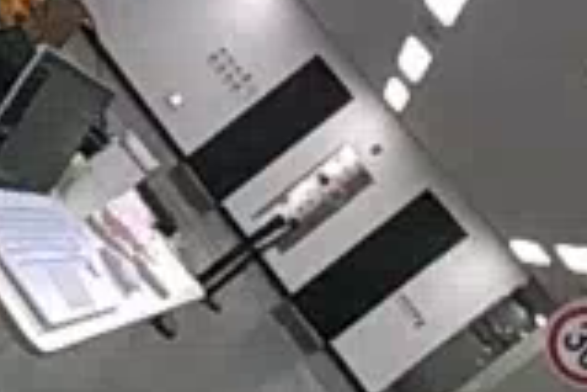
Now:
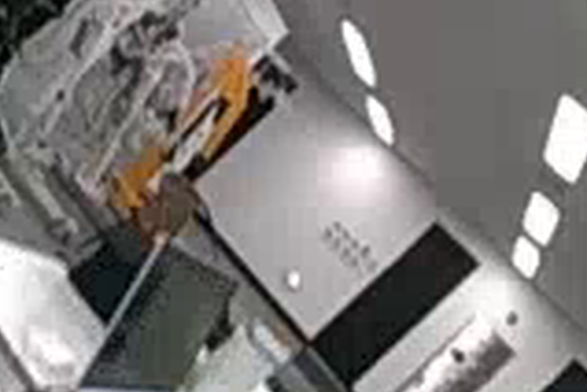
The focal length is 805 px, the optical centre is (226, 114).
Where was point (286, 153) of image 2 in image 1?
out of view
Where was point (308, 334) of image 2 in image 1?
[184, 151]
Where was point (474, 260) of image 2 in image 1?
[349, 94]
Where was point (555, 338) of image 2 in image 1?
[413, 169]
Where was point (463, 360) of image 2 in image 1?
[327, 184]
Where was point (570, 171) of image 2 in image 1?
[447, 16]
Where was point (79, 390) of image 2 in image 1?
out of view
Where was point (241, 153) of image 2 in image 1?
out of view
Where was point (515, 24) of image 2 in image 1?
out of view
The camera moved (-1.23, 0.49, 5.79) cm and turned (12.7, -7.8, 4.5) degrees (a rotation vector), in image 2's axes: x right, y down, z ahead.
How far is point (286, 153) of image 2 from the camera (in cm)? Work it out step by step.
Match in image 1: out of view, so can't triangulate
Estimated depth ≈ 873.3 cm
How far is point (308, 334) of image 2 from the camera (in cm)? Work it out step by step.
Match in image 1: (184, 151)
Lens distortion: small
Corrected for the turn = (184, 151) rotated by (-12.7, 7.8, -4.5) degrees = (305, 334)
Disparity in x = 305 - 308 = -3 px, too small to triangulate
Estimated depth ≈ 842.1 cm
